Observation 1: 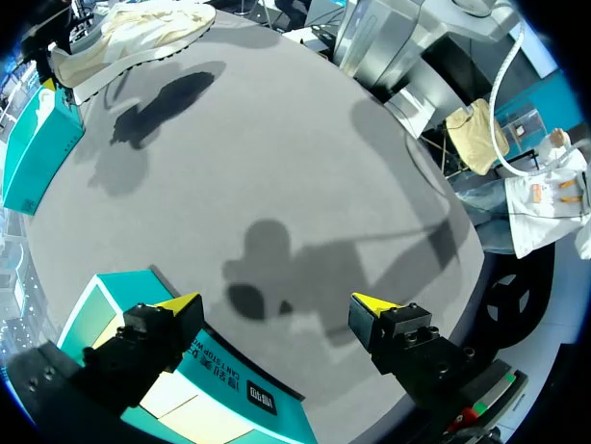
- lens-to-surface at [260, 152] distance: 337 millimetres
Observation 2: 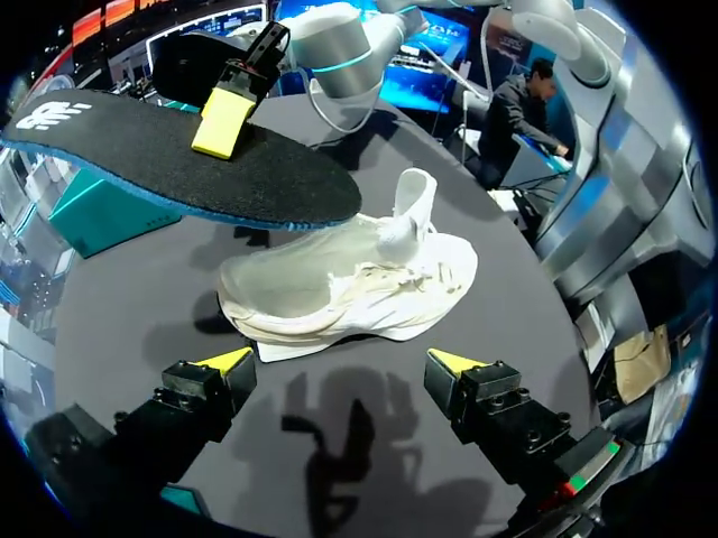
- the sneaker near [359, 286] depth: 178 millimetres
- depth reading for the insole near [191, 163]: 77 millimetres
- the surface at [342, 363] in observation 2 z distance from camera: 237 millimetres
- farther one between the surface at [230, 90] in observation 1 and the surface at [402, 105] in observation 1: The surface at [402, 105] in observation 1
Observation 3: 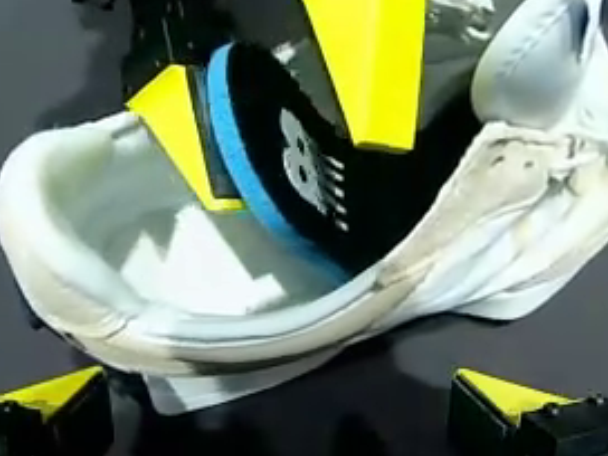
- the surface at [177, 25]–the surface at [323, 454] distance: 163 millimetres
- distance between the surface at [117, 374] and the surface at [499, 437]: 154 millimetres
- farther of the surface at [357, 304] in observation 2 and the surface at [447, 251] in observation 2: The surface at [447, 251] in observation 2
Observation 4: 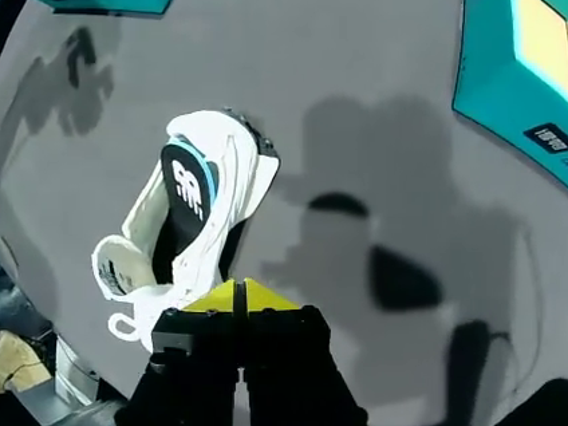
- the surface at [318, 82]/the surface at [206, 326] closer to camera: The surface at [206, 326]
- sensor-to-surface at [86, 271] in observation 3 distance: 90 millimetres
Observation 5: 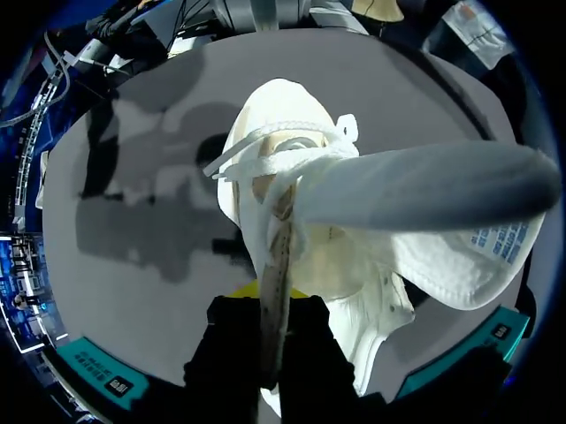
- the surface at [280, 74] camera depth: 197 millimetres
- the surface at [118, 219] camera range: 203 millimetres
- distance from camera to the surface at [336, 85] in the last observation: 192 millimetres
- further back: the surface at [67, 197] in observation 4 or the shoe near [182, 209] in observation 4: The surface at [67, 197] in observation 4
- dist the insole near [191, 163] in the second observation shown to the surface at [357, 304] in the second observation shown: 149 millimetres
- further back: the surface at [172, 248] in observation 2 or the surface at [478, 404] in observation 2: The surface at [172, 248] in observation 2
